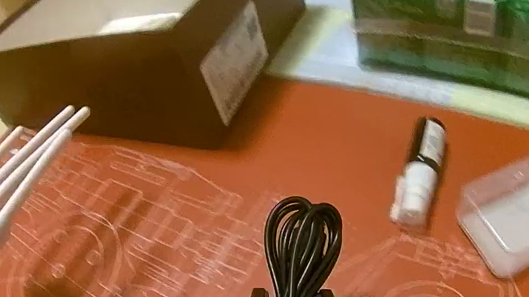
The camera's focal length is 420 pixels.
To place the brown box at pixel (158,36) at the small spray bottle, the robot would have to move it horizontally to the right in the image.
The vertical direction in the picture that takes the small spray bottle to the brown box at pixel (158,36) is up.
